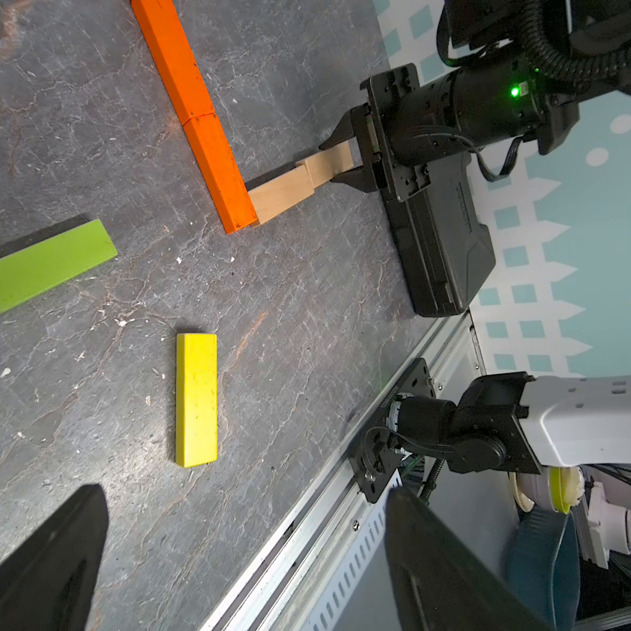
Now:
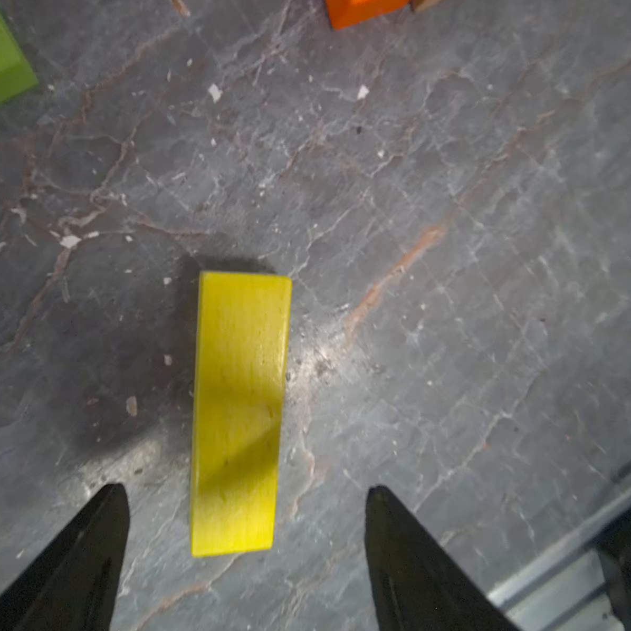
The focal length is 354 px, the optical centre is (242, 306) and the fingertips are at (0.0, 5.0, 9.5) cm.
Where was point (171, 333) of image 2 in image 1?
[164, 363]
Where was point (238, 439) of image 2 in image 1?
[200, 406]
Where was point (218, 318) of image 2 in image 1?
[190, 352]
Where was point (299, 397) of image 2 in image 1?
[219, 390]
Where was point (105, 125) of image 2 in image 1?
[137, 273]
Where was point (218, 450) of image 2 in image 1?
[192, 412]
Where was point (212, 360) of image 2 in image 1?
[188, 371]
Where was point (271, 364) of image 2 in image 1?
[211, 372]
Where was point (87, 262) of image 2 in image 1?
[129, 332]
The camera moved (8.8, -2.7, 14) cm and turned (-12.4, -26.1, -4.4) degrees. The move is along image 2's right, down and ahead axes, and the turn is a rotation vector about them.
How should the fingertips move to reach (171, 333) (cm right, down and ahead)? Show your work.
Match in image 1: (164, 363)
Lens distortion: small
Without the rotation = (164, 363) rotated by (12.4, 26.1, 4.4) degrees = (327, 285)
Parallax in x = 327 - 171 = 156 px
Pixels from centre = 327 - 242 = 85 px
Depth = (focal length · move right - pixels from centre · move ahead) / parallax = (354 · 8.8 - 85 · 14) / 156 = (3115.2 - 1190) / 156 = 1925.2 / 156 = 12.3 cm
Right of the camera = (x - centre x) · depth / focal length = (171 - 242) · 12.3 / 354 = -2.5 cm
Down from the camera = (y - centre y) · depth / focal length = (333 - 306) · 12.3 / 354 = 0.9 cm
From the fingertips = (right, down, depth) - fingertips = (-2.5, 0.9, 12.3) - (0.0, 5.0, 9.5) = (-2.5, -4.1, 2.8) cm
Between the fingers? no
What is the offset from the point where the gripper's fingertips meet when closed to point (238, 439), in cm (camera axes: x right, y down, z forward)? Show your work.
Match in image 1: (200, 406)
Lens distortion: small
Without the rotation = (200, 406) rotated by (12.4, 26.1, 4.4) degrees = (360, 331)
Parallax in x = 360 - 238 = 122 px
Pixels from centre = 360 - 242 = 118 px
Depth = (focal length · move right - pixels from centre · move ahead) / parallax = (354 · 8.8 - 118 · 14) / 122 = (3115.2 - 1652) / 122 = 1463.2 / 122 = 12.0 cm
Right of the camera ≈ -0.1 cm
Down from the camera ≈ 4.2 cm
From the fingertips = (right, down, depth) - fingertips = (-0.1, 4.2, 12.0) - (0.0, 5.0, 9.5) = (-0.1, -0.8, 2.5) cm
Between the fingers? no
